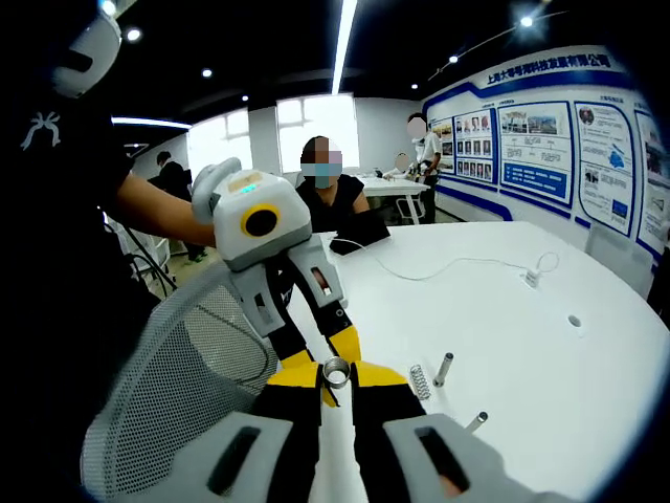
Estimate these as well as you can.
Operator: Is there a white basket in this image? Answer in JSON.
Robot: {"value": false}
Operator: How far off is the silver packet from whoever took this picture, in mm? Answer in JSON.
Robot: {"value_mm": null}
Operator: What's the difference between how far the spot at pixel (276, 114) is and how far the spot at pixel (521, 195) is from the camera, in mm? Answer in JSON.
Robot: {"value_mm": 2005}
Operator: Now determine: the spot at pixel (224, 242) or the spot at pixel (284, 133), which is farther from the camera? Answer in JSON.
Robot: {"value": "spot at pixel (284, 133)"}
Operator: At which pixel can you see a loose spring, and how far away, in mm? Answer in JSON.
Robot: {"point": [419, 381], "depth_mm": 249}
